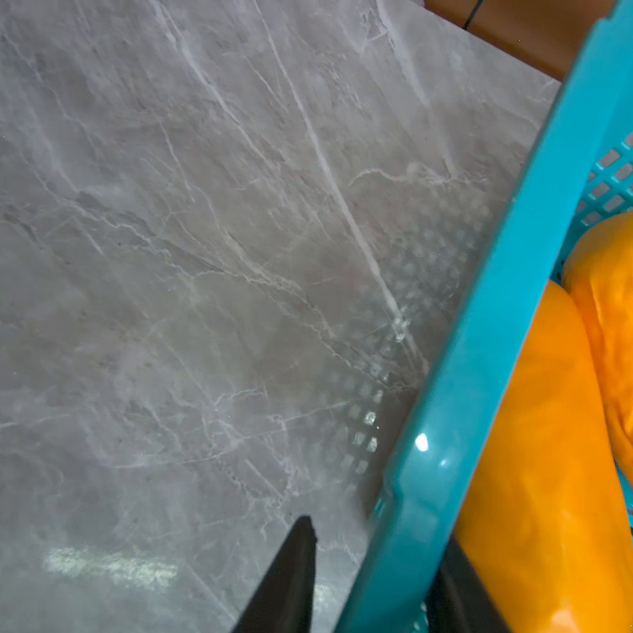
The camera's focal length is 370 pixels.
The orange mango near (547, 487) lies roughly 61 mm from the fingertips.
